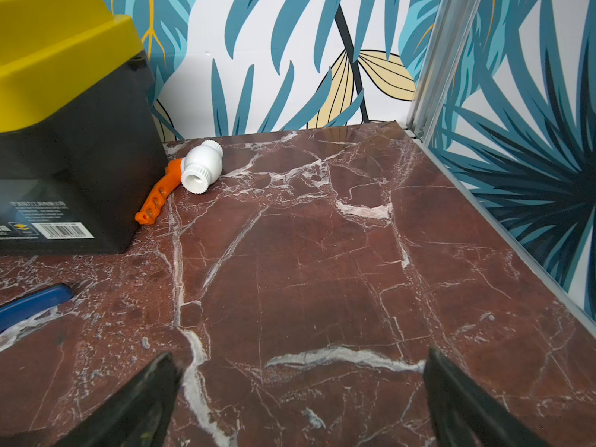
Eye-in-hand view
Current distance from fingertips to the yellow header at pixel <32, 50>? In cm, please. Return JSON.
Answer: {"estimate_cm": 22.8}
